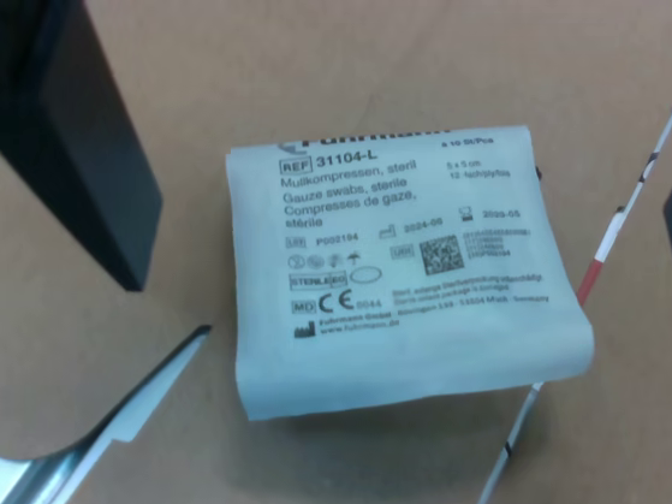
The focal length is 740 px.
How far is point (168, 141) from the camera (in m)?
0.203
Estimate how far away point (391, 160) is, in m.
0.170
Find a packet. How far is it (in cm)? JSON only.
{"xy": [402, 270], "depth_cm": 15.7}
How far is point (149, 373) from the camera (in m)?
0.174
